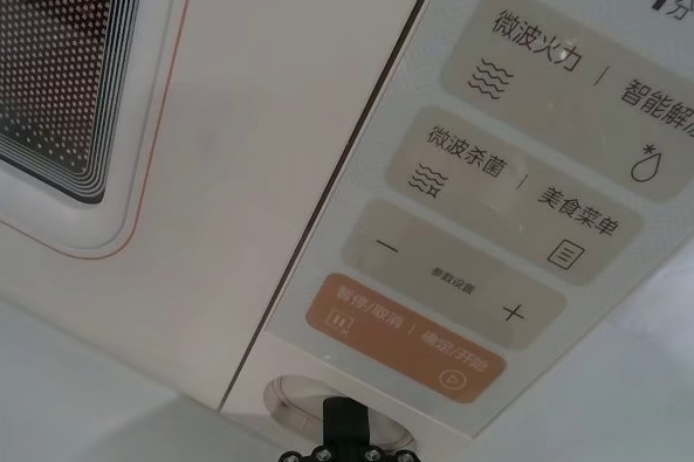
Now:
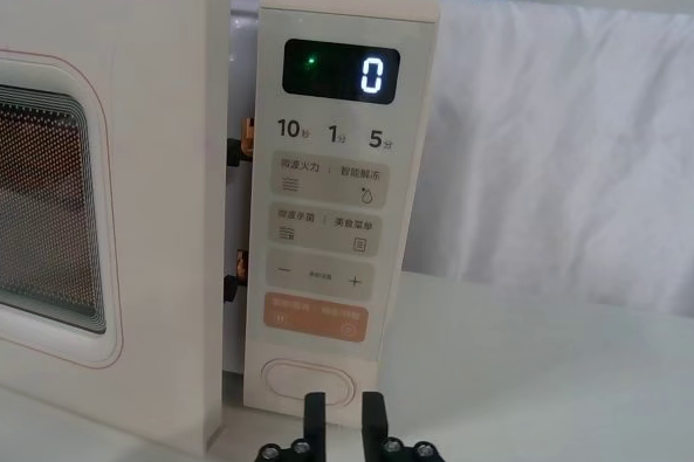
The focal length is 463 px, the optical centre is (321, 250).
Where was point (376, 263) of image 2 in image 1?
[575, 297]
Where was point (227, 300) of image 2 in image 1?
moved
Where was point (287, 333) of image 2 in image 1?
[340, 348]
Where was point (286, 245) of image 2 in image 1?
[414, 202]
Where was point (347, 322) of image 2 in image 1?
[457, 368]
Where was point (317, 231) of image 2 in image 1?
[495, 198]
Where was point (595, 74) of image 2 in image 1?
out of view
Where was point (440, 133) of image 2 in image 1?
hidden
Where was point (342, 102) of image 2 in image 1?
out of view
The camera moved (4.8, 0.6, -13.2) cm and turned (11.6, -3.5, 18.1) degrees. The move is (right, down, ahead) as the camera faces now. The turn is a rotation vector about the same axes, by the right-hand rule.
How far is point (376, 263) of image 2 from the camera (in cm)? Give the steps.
In image 1: (575, 297)
Lens distortion: small
With the camera's turn undone = (575, 297) rotated by (-11.6, 3.5, -18.1) degrees = (637, 304)
Disparity in x = 637 − 376 = 261 px
Pixels from centre = 637 − 321 = 316 px
Depth = (focal length × move right − pixels from centre × move ahead) ÷ disparity = (463 × 4.8 − 316 × (-13.2)) ÷ 261 = (2222.4 − (-4171.2)) ÷ 261 = 6393.6 ÷ 261 = 24.5 cm
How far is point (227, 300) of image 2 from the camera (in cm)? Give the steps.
In image 1: it moved, so can't triangulate
Depth by eye ≈ 27.0 cm
